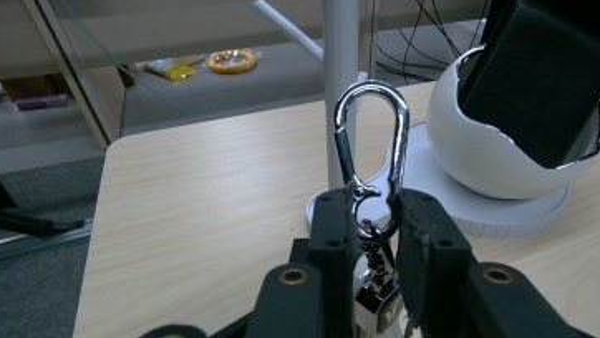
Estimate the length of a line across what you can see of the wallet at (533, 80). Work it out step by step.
Actual size ≈ 9.9 cm
Endpoints: (481, 51), (593, 113)
Apparent size = √((593 − 481)² + (113 − 51)²) = 128 px
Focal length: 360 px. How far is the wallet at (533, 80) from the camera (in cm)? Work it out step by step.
Depth = focal length × actual size ÷ apparent size = 360 × 9.9 ÷ 128 = 27.8 cm
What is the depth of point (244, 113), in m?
1.798
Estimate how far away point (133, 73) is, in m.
2.077
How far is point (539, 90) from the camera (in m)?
0.266
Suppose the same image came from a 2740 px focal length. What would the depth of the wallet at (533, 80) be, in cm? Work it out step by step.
Depth = focal length × actual size ÷ apparent size = 2740 × 9.9 ÷ 128 = 211.9 cm
